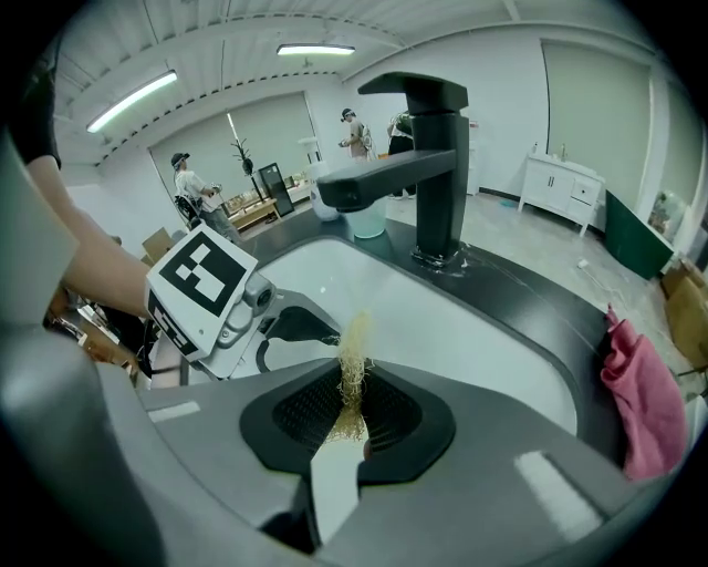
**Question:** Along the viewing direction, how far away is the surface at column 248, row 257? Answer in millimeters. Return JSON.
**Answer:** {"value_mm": 141}

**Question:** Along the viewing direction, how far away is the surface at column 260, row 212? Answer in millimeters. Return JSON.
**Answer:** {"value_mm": 2676}

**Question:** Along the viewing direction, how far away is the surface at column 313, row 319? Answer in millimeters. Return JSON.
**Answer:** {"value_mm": 200}

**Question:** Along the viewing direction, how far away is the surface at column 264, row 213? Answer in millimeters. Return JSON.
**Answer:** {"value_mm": 2715}

